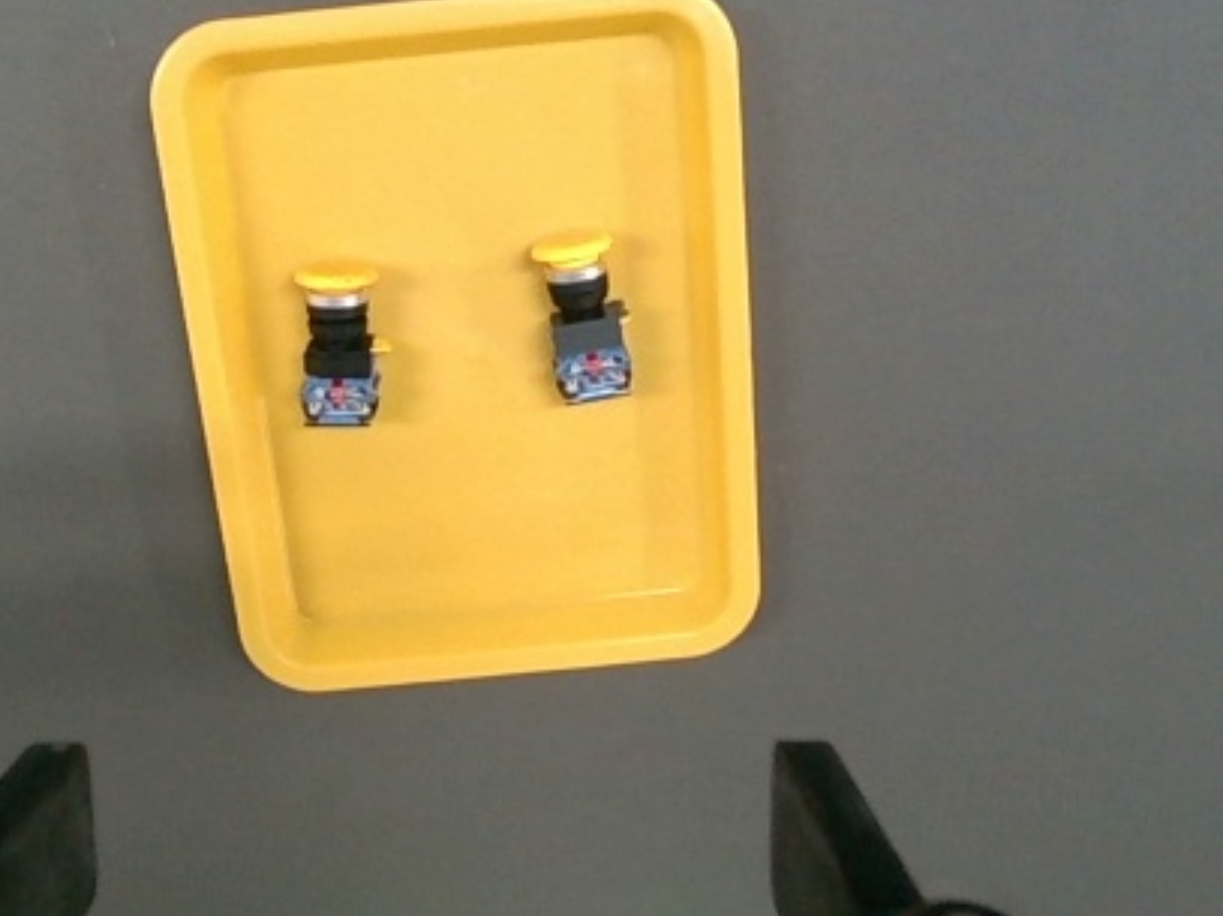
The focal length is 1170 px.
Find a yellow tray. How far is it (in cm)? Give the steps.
Position in the image: (494, 533)
Endpoints: (437, 2), (499, 672)
Size in pixels = √((499 - 437)² + (672 - 2)²) = 673 px
Actual size ≈ 33.2 cm
Distance = focal length · actual size / size in pixels = 1170 · 33.2 / 673 = 57.7 cm
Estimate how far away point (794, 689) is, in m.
0.634
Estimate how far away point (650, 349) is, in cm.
58.3
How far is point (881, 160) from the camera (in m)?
0.561
